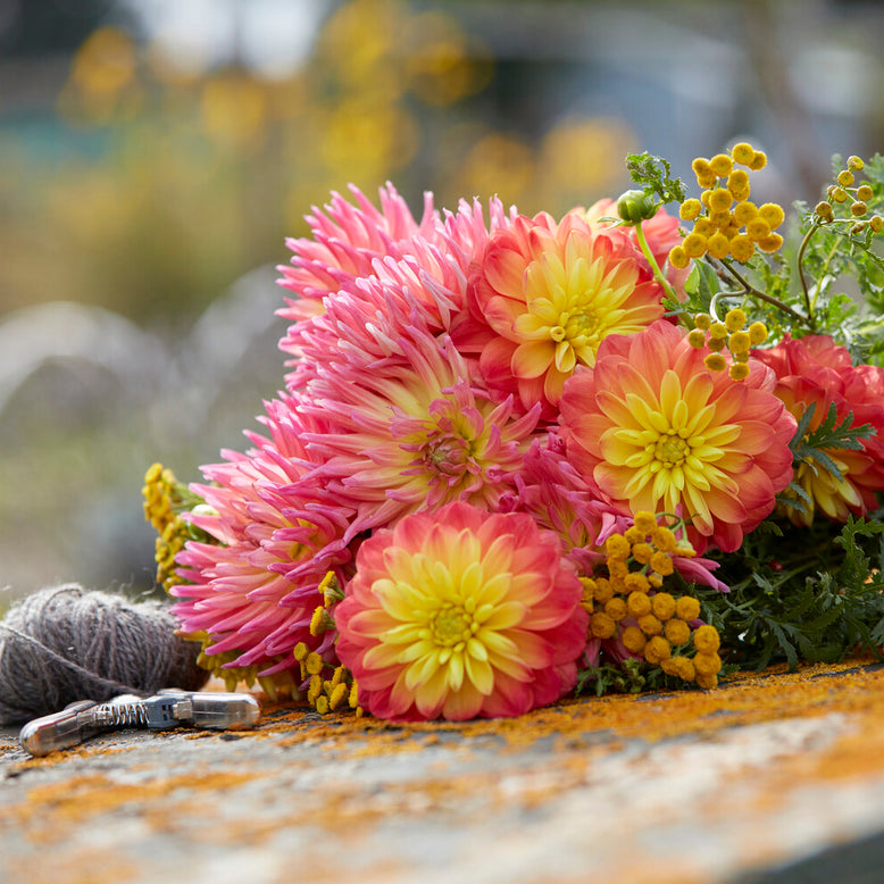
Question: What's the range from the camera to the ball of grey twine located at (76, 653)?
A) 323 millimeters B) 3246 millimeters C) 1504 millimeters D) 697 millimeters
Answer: D

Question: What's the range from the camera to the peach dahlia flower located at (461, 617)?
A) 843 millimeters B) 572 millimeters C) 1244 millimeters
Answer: B

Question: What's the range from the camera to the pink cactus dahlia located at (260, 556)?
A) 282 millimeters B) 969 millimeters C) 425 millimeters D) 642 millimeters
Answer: D

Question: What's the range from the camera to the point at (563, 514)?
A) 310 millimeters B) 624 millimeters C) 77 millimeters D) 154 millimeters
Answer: B

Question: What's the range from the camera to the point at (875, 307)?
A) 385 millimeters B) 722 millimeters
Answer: B

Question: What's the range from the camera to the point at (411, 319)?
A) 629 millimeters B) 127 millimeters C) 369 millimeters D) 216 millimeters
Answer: A

